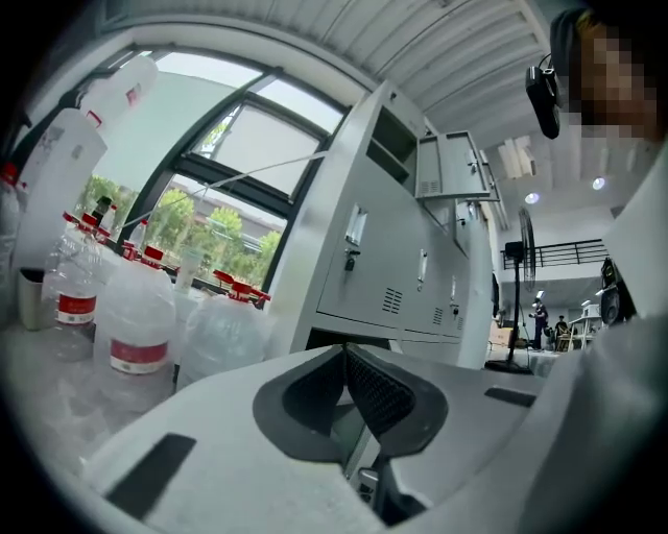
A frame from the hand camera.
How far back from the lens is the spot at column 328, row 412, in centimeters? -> I'd say 8.1 centimeters.
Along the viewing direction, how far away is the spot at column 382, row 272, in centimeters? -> Depth: 39.8 centimeters.
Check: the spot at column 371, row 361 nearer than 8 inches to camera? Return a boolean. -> True
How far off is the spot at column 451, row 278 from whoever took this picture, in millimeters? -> 623 millimeters from the camera.
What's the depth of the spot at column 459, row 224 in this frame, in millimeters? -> About 717 millimeters from the camera.
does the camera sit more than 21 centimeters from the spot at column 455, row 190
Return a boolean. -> True
